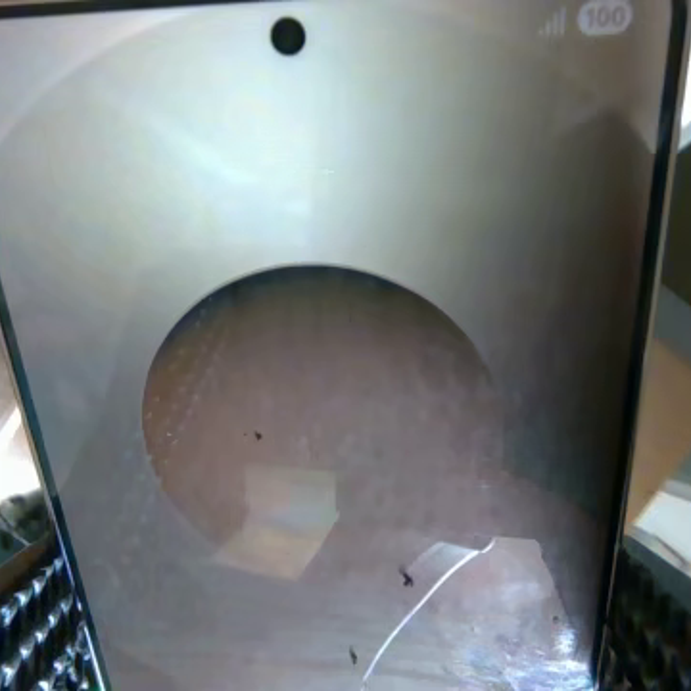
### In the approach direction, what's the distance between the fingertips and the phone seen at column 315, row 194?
0.3 inches

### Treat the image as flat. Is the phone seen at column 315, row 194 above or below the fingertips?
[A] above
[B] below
[A] above

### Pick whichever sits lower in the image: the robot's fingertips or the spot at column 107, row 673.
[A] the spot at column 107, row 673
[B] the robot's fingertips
[A] the spot at column 107, row 673

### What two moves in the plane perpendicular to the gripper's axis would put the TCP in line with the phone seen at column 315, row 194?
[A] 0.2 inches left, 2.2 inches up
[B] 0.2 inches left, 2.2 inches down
[A] 0.2 inches left, 2.2 inches up

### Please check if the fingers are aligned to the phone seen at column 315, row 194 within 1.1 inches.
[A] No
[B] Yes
[A] No

